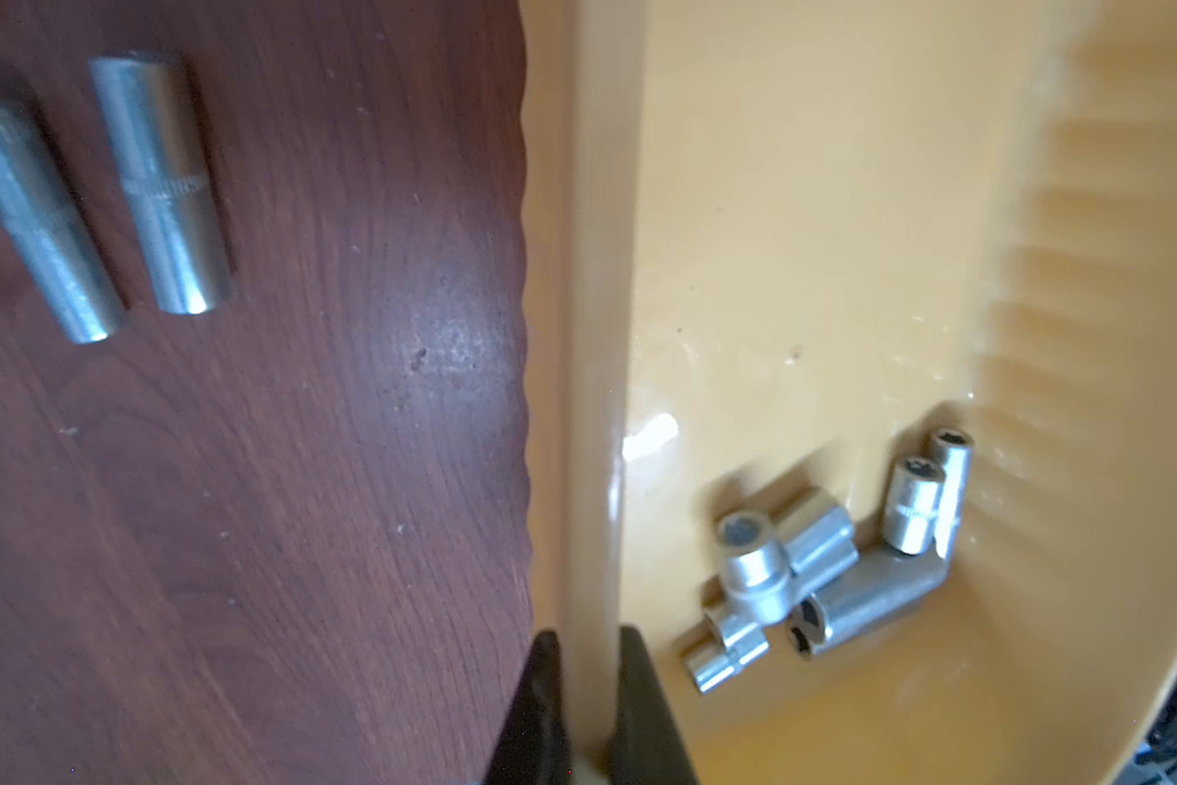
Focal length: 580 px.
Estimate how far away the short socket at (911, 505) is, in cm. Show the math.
Actual size ≈ 3.2 cm
Edges: (902, 552), (921, 457)
Apparent size = √((921 - 902)² + (552 - 457)²) = 97 px
Depth = focal length · actual size / apparent size = 580 · 3.2 / 97 = 19.1 cm
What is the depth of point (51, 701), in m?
0.190
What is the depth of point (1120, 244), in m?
0.148
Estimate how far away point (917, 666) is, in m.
0.197
